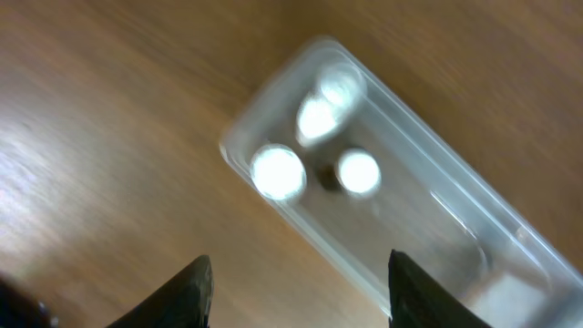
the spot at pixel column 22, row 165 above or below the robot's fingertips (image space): above
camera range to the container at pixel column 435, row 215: 34 cm
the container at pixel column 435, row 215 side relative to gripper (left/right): right
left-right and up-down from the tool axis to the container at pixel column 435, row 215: 17 cm to the right, 12 cm down
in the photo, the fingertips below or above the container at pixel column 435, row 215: below
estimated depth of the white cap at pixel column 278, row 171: 20 cm
